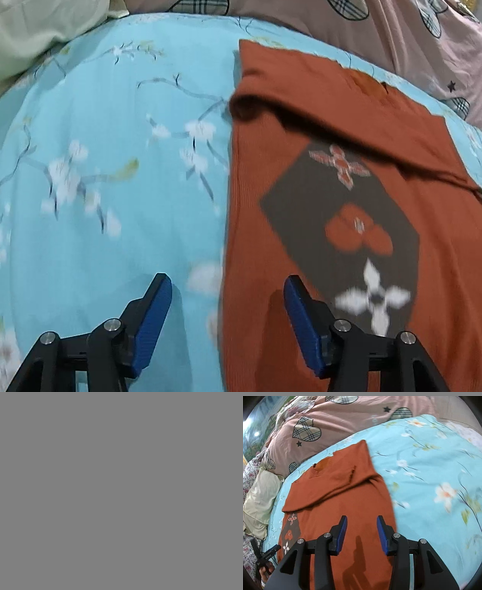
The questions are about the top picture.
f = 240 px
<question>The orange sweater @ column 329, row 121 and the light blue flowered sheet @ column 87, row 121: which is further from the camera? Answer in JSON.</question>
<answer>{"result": "orange sweater"}</answer>
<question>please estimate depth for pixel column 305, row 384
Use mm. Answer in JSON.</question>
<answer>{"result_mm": 89}</answer>
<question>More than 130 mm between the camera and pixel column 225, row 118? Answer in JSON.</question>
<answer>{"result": true}</answer>
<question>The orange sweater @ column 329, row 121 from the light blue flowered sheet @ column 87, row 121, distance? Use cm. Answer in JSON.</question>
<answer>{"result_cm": 23.1}</answer>
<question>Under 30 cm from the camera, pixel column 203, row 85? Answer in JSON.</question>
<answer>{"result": true}</answer>
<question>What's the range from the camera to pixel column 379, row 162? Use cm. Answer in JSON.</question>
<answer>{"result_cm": 24.1}</answer>
